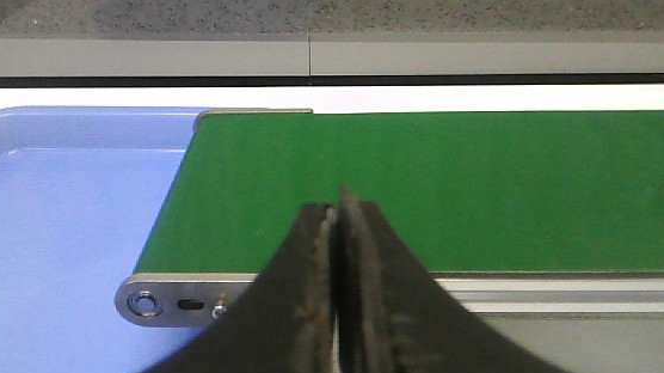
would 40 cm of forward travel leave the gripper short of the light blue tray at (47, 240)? no
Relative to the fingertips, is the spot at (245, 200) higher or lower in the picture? higher
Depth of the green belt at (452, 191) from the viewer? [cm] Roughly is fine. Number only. 31
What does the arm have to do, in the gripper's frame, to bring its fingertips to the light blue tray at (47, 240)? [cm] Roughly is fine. left 18; down 14; forward 23
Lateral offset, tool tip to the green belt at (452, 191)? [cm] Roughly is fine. right 6
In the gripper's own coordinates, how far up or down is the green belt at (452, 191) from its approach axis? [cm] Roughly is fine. down 8
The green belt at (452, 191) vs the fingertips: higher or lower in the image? higher
